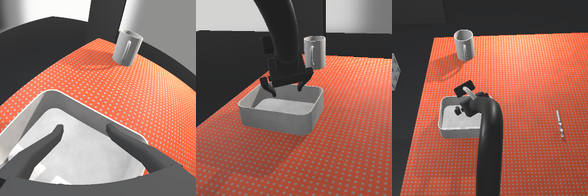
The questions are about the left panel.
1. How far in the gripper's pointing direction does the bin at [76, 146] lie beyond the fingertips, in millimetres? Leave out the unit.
17
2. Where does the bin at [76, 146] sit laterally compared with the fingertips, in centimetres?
left: 1.3
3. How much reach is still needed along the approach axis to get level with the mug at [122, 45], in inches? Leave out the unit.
6.9
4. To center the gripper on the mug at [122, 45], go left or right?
right
